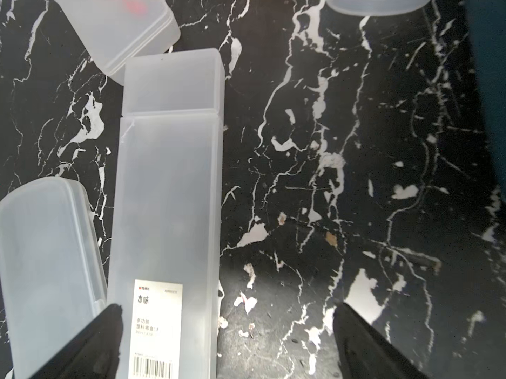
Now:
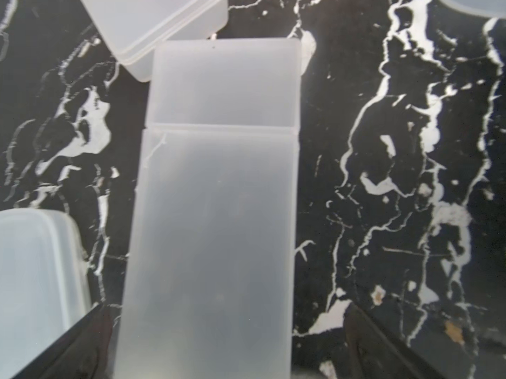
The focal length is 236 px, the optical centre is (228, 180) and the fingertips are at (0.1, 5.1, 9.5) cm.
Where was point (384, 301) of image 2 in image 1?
[286, 222]
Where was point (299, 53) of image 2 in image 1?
[220, 57]
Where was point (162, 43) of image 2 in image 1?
[130, 60]
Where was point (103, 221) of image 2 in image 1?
[102, 184]
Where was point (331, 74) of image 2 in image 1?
[252, 68]
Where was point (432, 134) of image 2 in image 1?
[320, 105]
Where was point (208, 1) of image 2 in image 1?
[160, 26]
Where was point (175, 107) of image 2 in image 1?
[140, 101]
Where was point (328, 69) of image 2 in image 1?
[249, 65]
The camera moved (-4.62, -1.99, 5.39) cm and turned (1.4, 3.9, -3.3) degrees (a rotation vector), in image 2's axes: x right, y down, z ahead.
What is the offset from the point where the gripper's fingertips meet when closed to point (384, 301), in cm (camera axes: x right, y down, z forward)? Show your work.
Match in image 1: (286, 222)
Lens distortion: small
Corrected for the turn = (286, 222) rotated by (-1.4, -3.9, 3.3) degrees = (267, 230)
Shift in x = 267 - 384 = -117 px
Pixels from centre = 267 - 228 = 39 px
Depth = (focal length * move right - pixels from centre * move ahead) / shift = (236 * (-4.62) - 39 * 5.39) / (-117) = (-1090.32 - 210.21) / (-117) = -1300.53 / (-117) = 11.1 cm
Right of the camera ≈ 7.4 cm
Down from the camera ≈ 5.3 cm
From the fingertips = (right, down, depth) - fingertips = (7.4, 5.3, 11.1) - (0.1, 5.1, 9.5) = (7.3, 0.2, 1.6) cm
Would closing now pinch that exact spot? no
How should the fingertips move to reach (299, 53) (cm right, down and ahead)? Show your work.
Match in image 1: (220, 57)
Lens distortion: small
Corrected for the turn = (220, 57) rotated by (-1.4, -3.9, 3.3) degrees = (211, 63)
Shift in x = 211 - 299 = -88 px
Pixels from centre = 211 - 228 = -17 px
Depth = (focal length * move right - pixels from centre * move ahead) / shift = (236 * (-4.62) - (-17) * 5.39) / (-88) = (-1090.32 - (-91.63)) / (-88) = -998.69 / (-88) = 11.3 cm
Right of the camera ≈ 3.4 cm
Down from the camera ≈ -5.7 cm
From the fingertips = (right, down, depth) - fingertips = (3.4, -5.7, 11.3) - (0.1, 5.1, 9.5) = (3.3, -10.8, 1.8) cm
Would closing now pinch that exact spot? no
